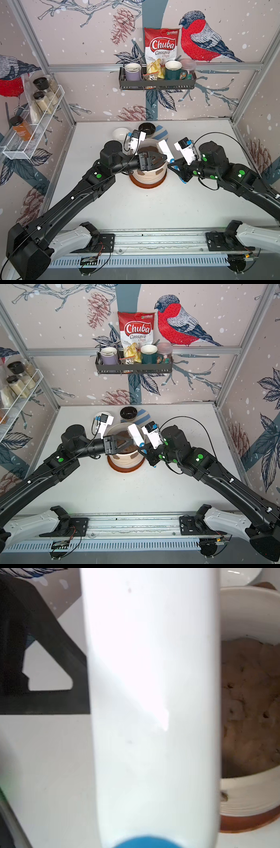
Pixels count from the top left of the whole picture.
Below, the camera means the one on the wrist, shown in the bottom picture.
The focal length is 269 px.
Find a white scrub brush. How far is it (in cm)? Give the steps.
Pixel: (148, 655)
Edges: (90, 710), (220, 705)
Apparent span = sqrt((220 - 90)**2 + (710 - 705)**2) = 130 px
Physical span ~ 3.4 cm
Depth = focal length * physical span / apparent span = 269 * 3.4 / 130 = 7.0 cm
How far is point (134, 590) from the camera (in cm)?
6.4
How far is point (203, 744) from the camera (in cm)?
6.6
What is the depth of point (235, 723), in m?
0.282
